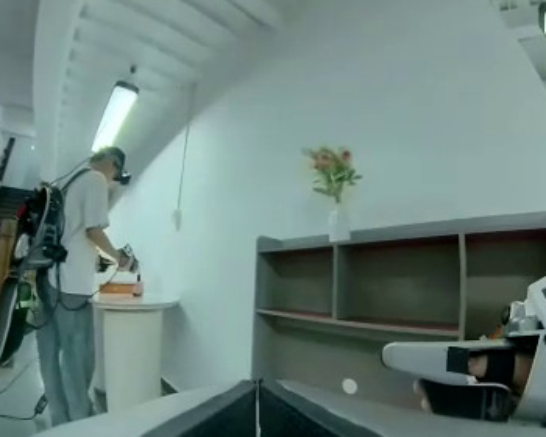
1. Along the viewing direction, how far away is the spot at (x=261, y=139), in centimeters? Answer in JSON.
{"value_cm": 119.3}
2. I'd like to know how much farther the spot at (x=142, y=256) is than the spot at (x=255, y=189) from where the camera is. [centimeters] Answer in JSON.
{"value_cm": 92.8}
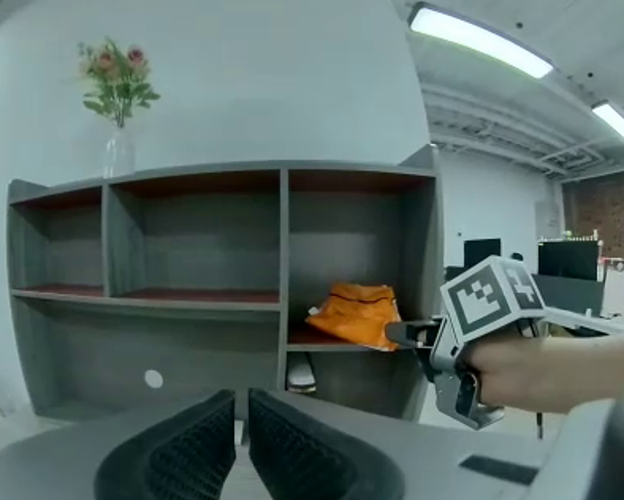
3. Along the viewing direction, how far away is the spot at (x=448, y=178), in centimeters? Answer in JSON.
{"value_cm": 282.8}
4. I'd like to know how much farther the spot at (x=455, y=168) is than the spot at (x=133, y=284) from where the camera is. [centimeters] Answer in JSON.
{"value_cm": 247.0}
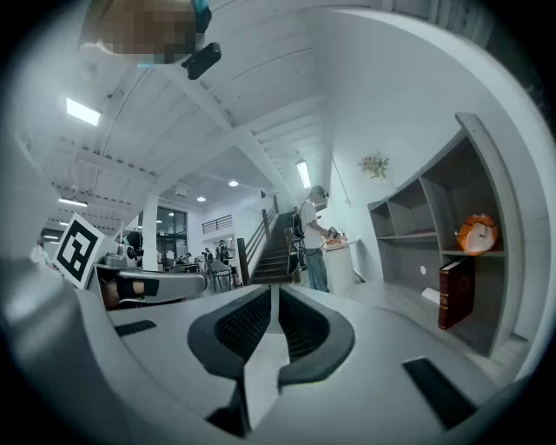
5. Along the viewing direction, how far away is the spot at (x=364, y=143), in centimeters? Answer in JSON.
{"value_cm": 87.3}
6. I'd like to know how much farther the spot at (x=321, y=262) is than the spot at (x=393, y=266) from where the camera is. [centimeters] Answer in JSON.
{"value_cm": 87.2}
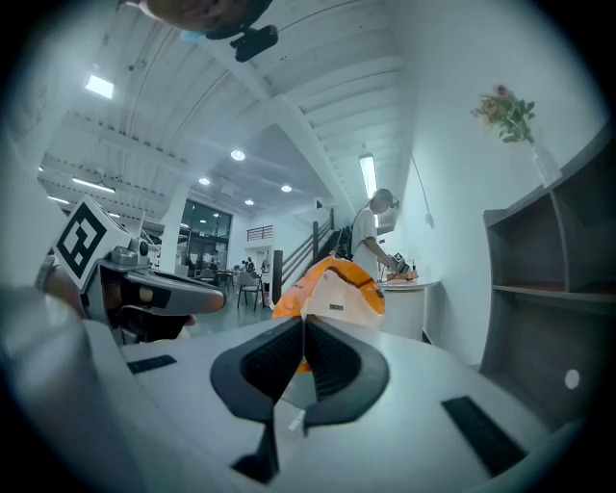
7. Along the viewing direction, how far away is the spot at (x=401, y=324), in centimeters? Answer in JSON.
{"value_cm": 85.6}
